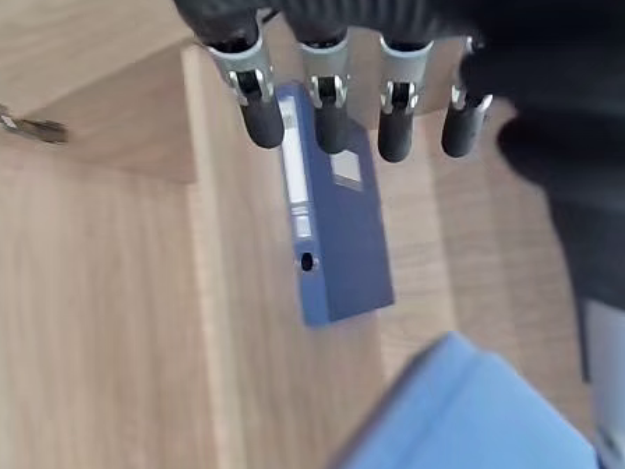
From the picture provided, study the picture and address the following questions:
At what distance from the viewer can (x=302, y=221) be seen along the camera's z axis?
14.56 inches

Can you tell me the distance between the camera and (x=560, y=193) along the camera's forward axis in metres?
0.062

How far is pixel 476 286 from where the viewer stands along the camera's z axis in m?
0.511

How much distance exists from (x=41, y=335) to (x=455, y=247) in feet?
1.502

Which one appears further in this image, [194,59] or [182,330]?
[182,330]

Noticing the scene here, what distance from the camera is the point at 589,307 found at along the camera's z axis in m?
0.071

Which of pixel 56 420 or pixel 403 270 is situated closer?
pixel 56 420

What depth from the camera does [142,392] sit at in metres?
0.537

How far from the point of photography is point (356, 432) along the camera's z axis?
18.1 centimetres

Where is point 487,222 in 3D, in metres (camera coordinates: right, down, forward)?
(0.209, -0.014, 0.507)

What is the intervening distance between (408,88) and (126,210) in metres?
0.485

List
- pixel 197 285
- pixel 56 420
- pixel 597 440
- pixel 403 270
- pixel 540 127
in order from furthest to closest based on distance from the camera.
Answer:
pixel 197 285 > pixel 403 270 > pixel 56 420 > pixel 597 440 > pixel 540 127

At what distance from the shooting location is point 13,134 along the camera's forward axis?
17.76 inches

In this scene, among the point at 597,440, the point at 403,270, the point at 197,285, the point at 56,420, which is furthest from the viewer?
the point at 197,285

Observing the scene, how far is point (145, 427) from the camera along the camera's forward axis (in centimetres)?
53.0

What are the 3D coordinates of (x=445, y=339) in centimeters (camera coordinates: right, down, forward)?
(6.3, 5.0, 20.2)

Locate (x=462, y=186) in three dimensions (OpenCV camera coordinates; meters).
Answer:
(0.181, -0.058, 0.515)

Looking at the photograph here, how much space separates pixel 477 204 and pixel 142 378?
1.491ft

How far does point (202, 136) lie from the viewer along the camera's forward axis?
0.991 ft

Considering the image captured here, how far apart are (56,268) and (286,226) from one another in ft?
0.933

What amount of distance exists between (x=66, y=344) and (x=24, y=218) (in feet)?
0.449

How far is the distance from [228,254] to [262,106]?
0.472ft
